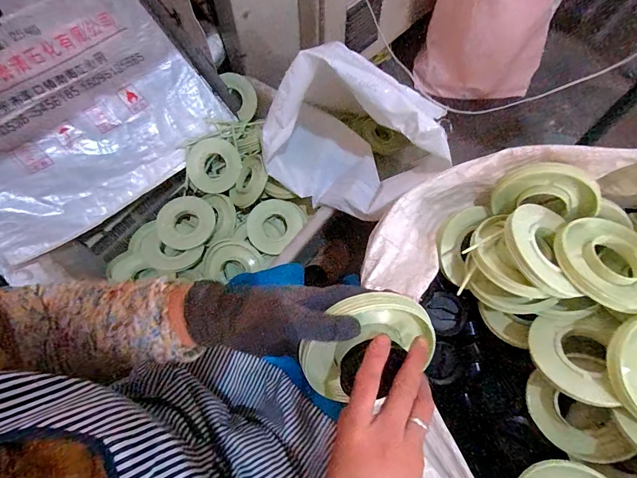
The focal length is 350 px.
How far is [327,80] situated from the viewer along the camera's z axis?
79.4 centimetres

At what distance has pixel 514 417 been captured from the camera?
0.511 m

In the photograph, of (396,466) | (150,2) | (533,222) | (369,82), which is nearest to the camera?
(396,466)

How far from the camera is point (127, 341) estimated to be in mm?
322

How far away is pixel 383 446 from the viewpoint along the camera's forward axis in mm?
257

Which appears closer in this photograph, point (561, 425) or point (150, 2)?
point (561, 425)

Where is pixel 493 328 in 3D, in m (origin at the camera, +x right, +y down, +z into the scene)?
(0.268, 0.136, 0.528)

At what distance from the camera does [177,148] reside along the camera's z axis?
2.741 feet

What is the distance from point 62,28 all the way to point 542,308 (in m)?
1.046

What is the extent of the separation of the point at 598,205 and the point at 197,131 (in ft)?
2.638

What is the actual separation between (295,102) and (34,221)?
577 mm

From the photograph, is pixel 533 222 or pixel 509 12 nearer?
pixel 533 222

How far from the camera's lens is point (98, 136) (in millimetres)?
778

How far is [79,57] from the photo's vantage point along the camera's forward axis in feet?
2.479

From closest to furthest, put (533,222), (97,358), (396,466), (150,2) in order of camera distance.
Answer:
(396,466)
(97,358)
(533,222)
(150,2)

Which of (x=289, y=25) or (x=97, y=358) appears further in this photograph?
(x=289, y=25)

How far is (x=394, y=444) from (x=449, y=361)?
0.321 metres

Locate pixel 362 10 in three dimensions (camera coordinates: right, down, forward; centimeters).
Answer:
(11.7, -61.3, 92.5)

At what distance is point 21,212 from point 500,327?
2.973 ft

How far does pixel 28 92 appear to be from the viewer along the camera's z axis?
28.45 inches

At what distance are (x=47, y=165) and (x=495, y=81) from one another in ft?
4.109

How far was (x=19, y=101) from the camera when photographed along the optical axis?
0.717 meters

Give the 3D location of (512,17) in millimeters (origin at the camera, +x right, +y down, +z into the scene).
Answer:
(483, -552, 859)
